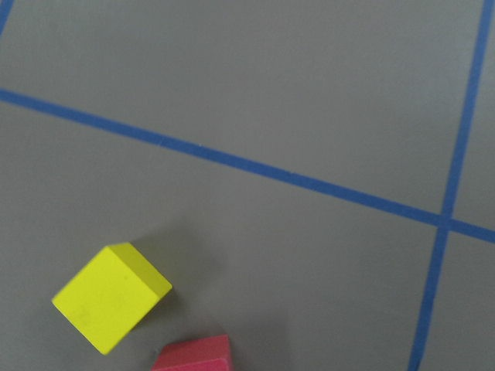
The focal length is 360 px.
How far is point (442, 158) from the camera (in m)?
0.30
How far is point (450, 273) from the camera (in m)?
0.29
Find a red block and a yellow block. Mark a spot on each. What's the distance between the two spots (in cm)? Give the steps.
Red block: pixel (209, 353), depth ≈ 24.3 cm
Yellow block: pixel (119, 286), depth ≈ 23.0 cm
Difference across the image ≈ 7.5 cm
Depth difference = 24.3 − 23.0 = 1.3 cm
Distance = √(difference across the image² + depth difference²) = √(7.5² + 1.3²) = 7.6 cm
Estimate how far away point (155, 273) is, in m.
0.27
